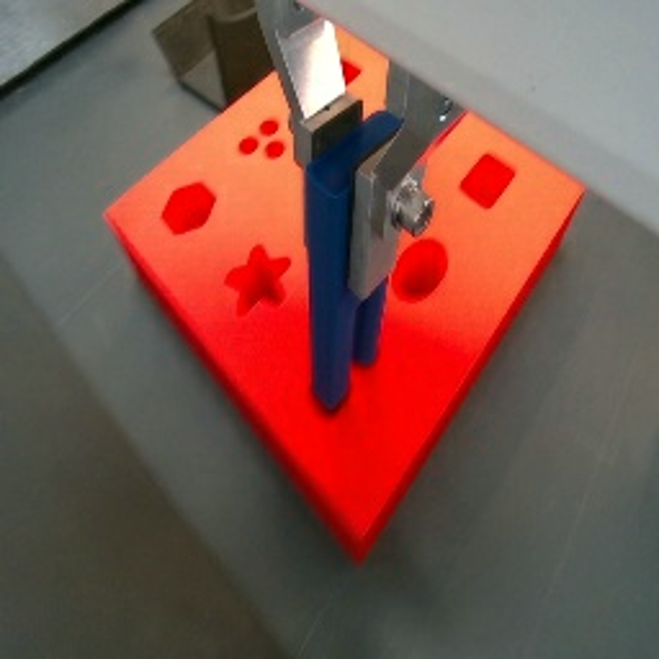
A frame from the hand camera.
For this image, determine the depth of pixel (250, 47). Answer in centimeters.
About 36.6cm.
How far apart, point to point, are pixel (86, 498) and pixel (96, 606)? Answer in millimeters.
About 48mm.
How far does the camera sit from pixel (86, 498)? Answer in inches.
About 8.0in.
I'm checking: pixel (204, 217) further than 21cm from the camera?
Yes.
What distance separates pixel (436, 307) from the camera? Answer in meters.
About 0.223m.
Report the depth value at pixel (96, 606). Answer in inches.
About 6.7in.
